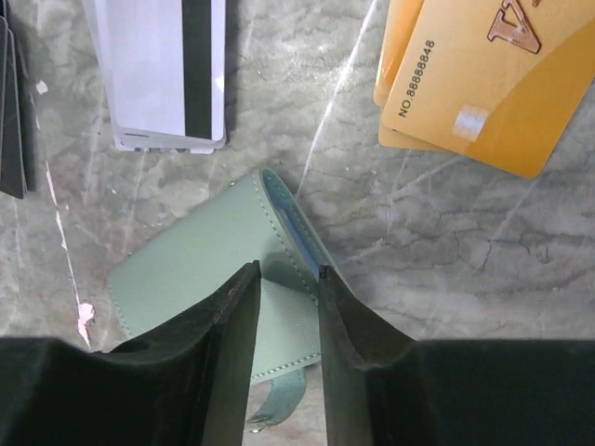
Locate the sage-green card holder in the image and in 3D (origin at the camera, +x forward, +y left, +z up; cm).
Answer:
(190, 265), at (17.3, 4.6, -1.8)

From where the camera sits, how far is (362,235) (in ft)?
0.532

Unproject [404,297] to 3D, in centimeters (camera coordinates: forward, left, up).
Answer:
(16.4, -4.4, -3.1)

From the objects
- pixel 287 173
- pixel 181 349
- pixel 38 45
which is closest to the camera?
pixel 181 349

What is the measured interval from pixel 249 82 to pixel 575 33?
4.27 inches

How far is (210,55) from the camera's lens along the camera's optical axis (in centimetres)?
15.3

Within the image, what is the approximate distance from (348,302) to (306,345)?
57mm

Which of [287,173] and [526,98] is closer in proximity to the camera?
[526,98]

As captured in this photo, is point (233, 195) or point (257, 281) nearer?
point (257, 281)

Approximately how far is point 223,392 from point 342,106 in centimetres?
10.7

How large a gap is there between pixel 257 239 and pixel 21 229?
0.552 ft

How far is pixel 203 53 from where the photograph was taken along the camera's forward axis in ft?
0.503

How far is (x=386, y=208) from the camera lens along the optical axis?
0.509 feet

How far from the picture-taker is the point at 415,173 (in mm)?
147

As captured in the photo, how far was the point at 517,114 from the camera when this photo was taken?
124mm

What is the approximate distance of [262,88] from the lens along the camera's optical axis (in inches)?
6.19

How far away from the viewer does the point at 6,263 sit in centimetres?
25.3

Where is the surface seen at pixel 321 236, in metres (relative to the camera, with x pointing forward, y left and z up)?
(0.169, -0.010, -0.006)
